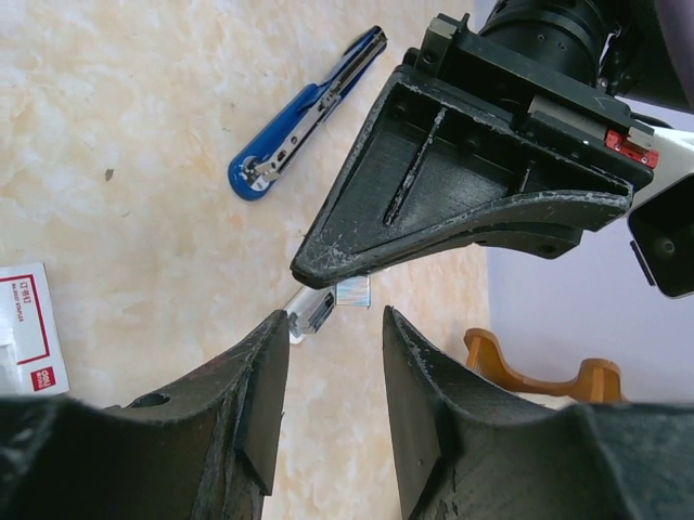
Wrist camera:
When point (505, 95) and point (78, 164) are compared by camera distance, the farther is point (78, 164).
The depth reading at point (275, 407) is 115 millimetres.
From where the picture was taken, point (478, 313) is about 659 millimetres away.
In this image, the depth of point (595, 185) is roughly 153 millimetres.
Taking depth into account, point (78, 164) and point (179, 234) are 74 millimetres apart.
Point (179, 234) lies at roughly 296 millimetres from the camera.
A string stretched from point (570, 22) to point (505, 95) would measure 52 millimetres.
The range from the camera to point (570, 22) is 174 millimetres.
